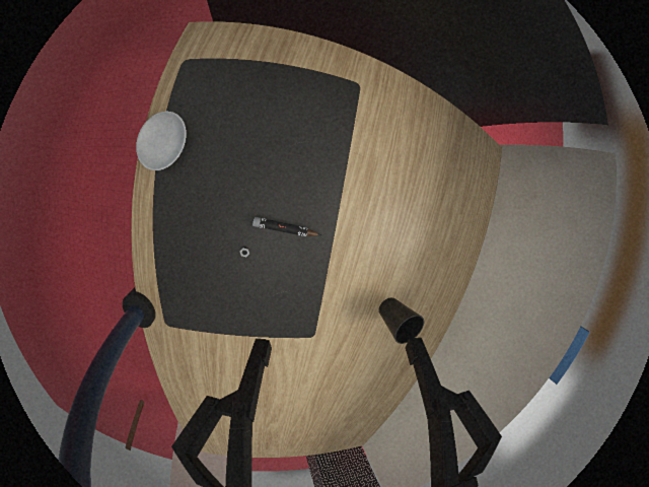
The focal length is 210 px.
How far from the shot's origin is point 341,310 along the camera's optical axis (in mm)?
479

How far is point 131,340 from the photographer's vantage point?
1.011 m

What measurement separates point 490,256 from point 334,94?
2.051ft

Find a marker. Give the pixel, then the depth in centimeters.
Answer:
[283,227], 37.3 centimeters

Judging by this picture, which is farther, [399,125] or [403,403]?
[403,403]

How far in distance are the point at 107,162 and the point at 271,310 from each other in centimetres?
131.0

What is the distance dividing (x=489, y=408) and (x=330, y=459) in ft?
3.960

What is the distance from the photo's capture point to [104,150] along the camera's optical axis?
675 millimetres

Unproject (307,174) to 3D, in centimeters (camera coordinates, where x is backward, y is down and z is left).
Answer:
(-37.3, -12.6, 3.0)

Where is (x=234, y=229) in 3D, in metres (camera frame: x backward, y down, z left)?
(-0.368, -0.025, 0.164)

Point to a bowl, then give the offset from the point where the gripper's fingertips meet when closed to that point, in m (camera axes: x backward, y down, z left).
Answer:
(160, 140), offset (-0.162, -0.248, 0.308)

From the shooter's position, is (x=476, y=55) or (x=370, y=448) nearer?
(x=476, y=55)

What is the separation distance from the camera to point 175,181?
0.312 meters

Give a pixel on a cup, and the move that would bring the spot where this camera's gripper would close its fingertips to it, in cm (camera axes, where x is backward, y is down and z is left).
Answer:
(398, 316), offset (-31.4, 9.8, -15.1)

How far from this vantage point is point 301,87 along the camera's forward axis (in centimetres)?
32.1

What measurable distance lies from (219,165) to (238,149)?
44 mm

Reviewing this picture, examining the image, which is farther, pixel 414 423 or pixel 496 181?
pixel 414 423

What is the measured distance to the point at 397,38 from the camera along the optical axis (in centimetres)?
32.2

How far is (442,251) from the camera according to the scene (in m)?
0.514

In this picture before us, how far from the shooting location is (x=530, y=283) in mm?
377
